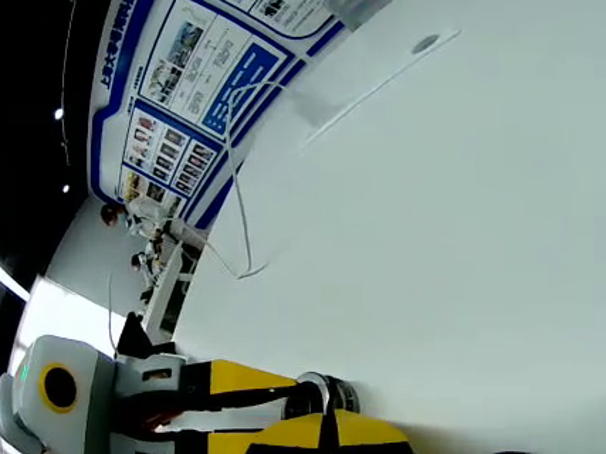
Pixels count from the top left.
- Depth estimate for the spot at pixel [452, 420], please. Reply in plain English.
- 8.3 cm, roughly.
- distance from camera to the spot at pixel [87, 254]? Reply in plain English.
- Roughly 360.8 cm from the viewpoint.
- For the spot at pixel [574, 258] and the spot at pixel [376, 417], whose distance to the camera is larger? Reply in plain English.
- The spot at pixel [376, 417] is more distant.
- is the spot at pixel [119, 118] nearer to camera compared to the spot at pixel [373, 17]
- no
